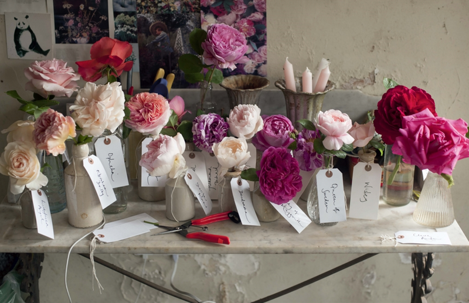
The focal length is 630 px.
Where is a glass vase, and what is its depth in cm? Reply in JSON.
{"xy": [314, 193], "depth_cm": 129.9}
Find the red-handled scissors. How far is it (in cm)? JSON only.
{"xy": [199, 224], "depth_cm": 129.3}
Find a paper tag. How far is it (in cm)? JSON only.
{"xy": [122, 231], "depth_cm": 127.7}
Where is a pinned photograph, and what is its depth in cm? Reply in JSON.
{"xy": [28, 36], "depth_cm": 150.4}
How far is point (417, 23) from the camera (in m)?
1.488
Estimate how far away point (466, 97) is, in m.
1.545
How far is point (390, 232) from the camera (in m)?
1.287
